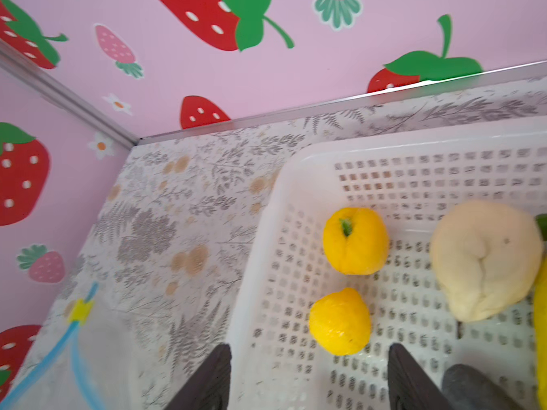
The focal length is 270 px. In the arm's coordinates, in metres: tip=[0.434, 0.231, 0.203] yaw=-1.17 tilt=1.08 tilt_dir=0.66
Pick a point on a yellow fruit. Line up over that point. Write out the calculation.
Yellow fruit: pixel (354, 229)
Going straight down, the gripper lands at: (399, 375)
Error right in the picture ≈ -0.010 m
Error up in the picture ≈ 0.105 m
Picture right, in the arm's axes = (cos(yaw), sin(yaw)) = (cos(-1.17), sin(-1.17)) = (0.390, -0.921)
Picture up, in the arm's axes = (-sin(yaw), cos(yaw)) = (0.921, 0.390)
Move = error right × picture right + error up × picture up = -0.010 × (0.390, -0.921) + 0.105 × (0.921, 0.390) = (0.093, 0.050) m
Goal = tip + move = (0.434, 0.231) + (0.093, 0.050) = (0.527, 0.281) m
Distance to move = √(0.093² + 0.050²) = 0.106 m
Lined up to begin with (within 0.02 m)? 0.106 ≥ 0.02, so no
